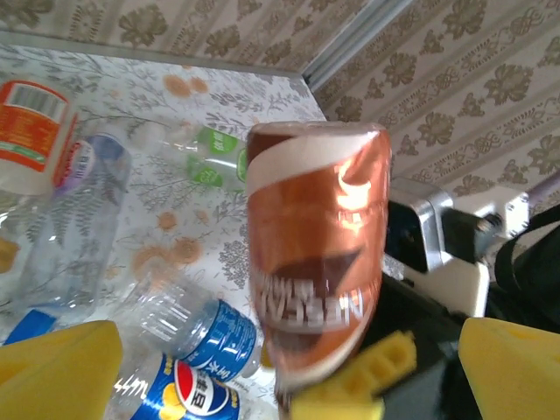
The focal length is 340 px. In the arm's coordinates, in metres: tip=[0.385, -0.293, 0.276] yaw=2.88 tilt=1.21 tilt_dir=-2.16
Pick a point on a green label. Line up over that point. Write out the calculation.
Green label: pixel (208, 177)
Going straight down, the gripper lands at: (73, 416)
Offset right in the picture ~ 0.059 m
Offset up in the picture ~ 0.245 m
Picture right, in the arm's axes = (cos(yaw), sin(yaw)) = (cos(2.88), sin(2.88)) = (-0.966, 0.259)
Picture up, in the arm's axes = (-sin(yaw), cos(yaw)) = (-0.259, -0.966)
Move = offset right * picture right + offset up * picture up = 0.059 * (-0.966, 0.259) + 0.245 * (-0.259, -0.966) = (-0.120, -0.221) m
New position = tip + move = (0.385, -0.293) + (-0.120, -0.221) = (0.265, -0.514) m
Length of the move = sqrt((-0.120)**2 + (-0.221)**2) = 0.251 m
Lined up already (within 0.02 m)? 0.251 >= 0.02, so no
